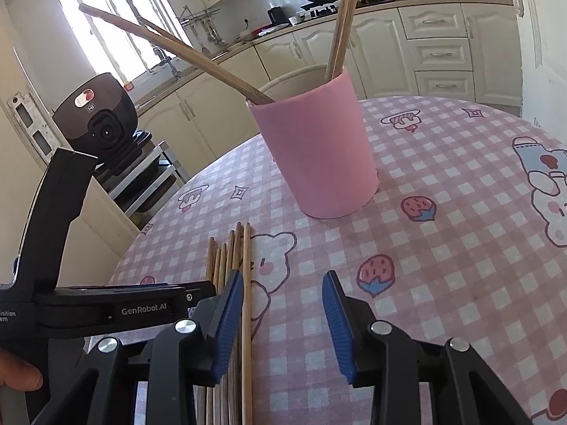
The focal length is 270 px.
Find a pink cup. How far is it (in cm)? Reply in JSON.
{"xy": [312, 129], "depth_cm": 16.7}
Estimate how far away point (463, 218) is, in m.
0.163
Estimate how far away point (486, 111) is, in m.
0.231
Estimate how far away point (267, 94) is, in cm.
20.7
